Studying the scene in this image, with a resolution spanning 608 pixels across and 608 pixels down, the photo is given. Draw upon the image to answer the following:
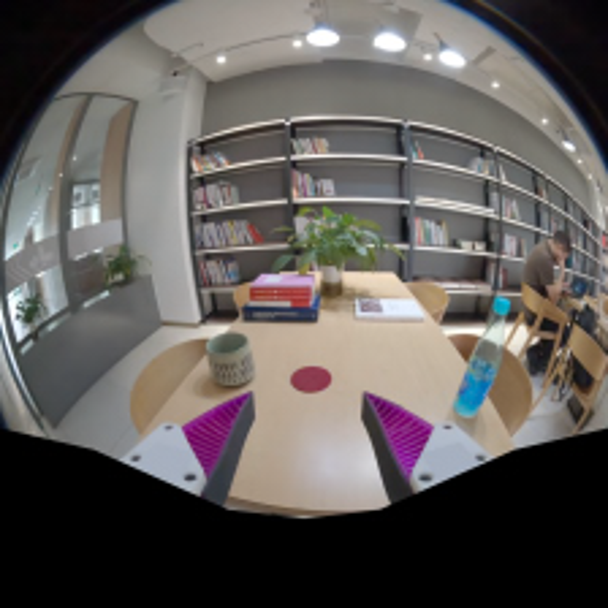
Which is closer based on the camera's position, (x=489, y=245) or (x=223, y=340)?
(x=223, y=340)

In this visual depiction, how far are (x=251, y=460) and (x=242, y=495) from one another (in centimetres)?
6.9

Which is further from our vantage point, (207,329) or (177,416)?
(207,329)

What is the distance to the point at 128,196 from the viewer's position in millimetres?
1996

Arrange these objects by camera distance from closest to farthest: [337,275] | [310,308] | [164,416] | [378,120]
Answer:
1. [164,416]
2. [310,308]
3. [337,275]
4. [378,120]

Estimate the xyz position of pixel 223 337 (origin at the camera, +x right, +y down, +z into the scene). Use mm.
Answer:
(-183, 78, 511)

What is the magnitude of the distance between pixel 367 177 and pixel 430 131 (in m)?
0.896

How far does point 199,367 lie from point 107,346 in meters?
1.857

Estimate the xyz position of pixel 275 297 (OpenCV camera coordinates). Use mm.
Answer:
(-95, -20, 765)

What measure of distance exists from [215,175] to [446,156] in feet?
8.215

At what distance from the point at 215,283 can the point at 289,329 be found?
2001 mm

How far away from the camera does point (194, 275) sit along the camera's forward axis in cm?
233.1

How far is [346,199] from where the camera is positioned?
1.938 meters

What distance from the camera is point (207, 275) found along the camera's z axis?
2453 mm

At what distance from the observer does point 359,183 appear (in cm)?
207.1

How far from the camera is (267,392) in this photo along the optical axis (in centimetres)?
45.7

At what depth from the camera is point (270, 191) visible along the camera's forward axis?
220.2 cm

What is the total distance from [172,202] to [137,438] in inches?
84.09

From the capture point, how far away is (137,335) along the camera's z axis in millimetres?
2006

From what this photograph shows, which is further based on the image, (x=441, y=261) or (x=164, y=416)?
(x=441, y=261)

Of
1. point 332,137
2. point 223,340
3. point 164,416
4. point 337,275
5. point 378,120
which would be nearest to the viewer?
point 164,416

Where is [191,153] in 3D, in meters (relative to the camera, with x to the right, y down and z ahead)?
(-1.182, -1.561, 1.885)

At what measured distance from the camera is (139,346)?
6.566 feet
